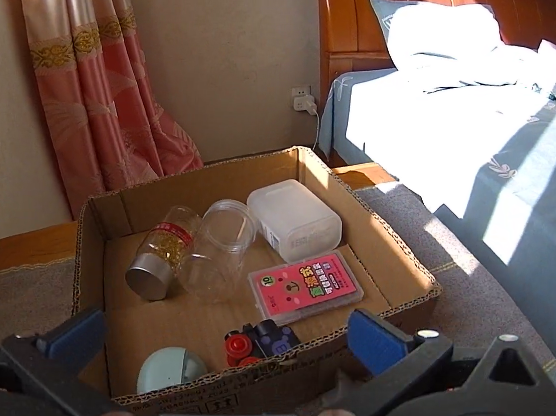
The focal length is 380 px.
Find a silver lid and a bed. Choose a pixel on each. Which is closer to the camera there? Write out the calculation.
Silver lid: at (148, 279), depth ≈ 31.4 cm
Bed: at (507, 167), depth ≈ 67.8 cm
Depths: 31.4 < 67.8
Answer: silver lid
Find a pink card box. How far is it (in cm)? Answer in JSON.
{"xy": [304, 285], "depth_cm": 31.2}
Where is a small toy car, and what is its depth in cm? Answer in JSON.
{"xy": [261, 337], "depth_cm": 26.1}
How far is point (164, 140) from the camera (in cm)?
116.7
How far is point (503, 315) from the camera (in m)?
0.280
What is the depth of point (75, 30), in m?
0.676
